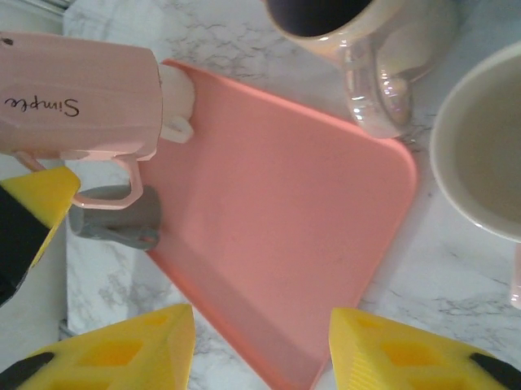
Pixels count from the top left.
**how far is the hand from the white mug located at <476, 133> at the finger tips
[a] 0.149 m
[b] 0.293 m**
[a]

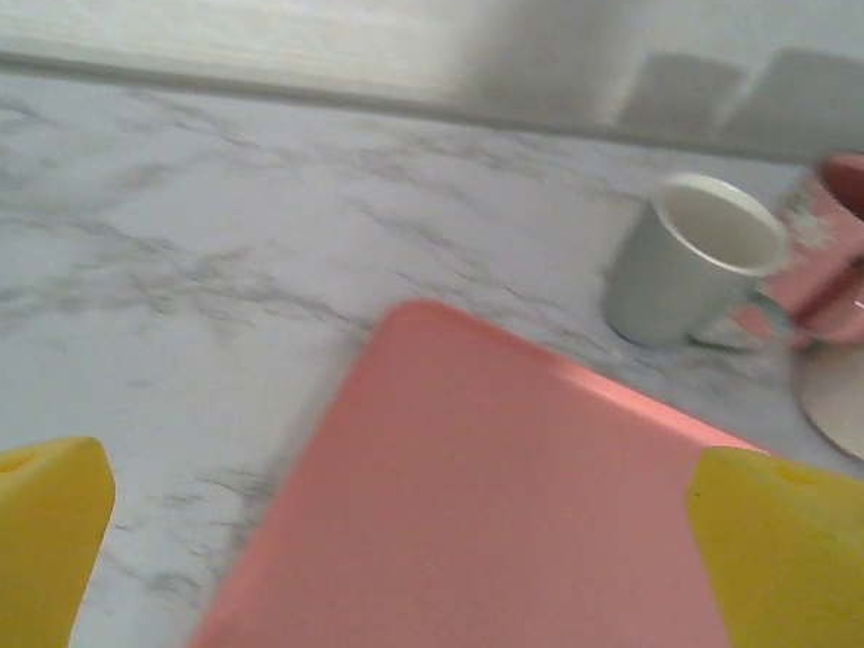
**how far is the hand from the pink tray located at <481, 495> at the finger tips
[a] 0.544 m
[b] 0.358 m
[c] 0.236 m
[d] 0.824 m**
[c]

